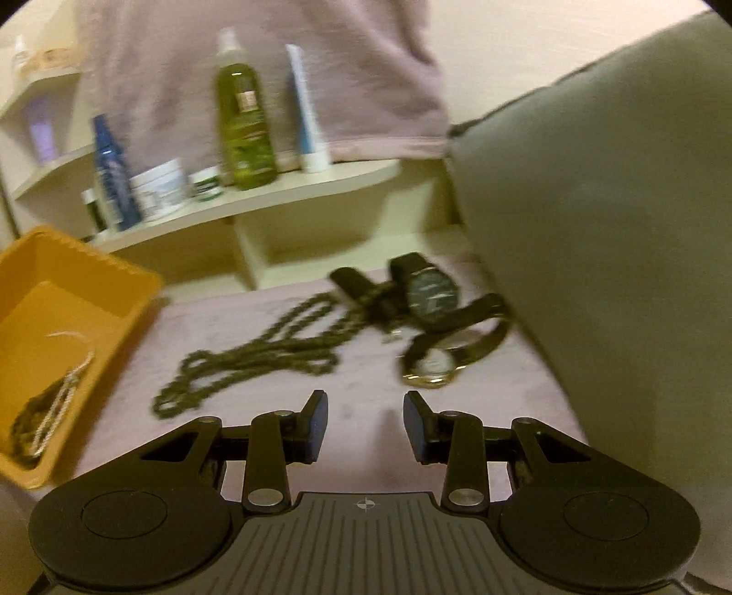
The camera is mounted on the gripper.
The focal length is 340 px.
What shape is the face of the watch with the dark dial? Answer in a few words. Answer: Round, like a disc
Measure the pink cloth located at (366, 366) to the gold-rimmed watch located at (435, 366), straight line. Report lengths in centimeters. Use a full sentence. Answer: Between the pink cloth located at (366, 366) and the gold-rimmed watch located at (435, 366), the distance is 4.7 cm.
What is the distance between the camera and the pink cloth located at (366, 366)? Report lengths in centimeters. Use a full sentence. Answer: From the lens, the pink cloth located at (366, 366) is about 22.9 cm away.
Compute the depth of pixel (437, 362) in camera coordinates. Report lengths in centimeters. Use a full sentence. Answer: In this image, the depth of pixel (437, 362) is roughly 21.3 cm.
How far is pixel (217, 43) located from the grey cushion located at (608, 238)? Report lengths in centimeters. Use a full sentence. Answer: A straight line from pixel (217, 43) to the grey cushion located at (608, 238) would be 39.4 cm long.
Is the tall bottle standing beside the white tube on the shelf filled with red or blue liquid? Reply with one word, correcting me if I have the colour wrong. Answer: Green
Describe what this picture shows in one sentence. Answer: A black two-fingered gripper faces a pale surface holding watches and a dark cord, with an orange container on the left, a grey cushion-like object on the right, and bottles and jars on a shelf behind.
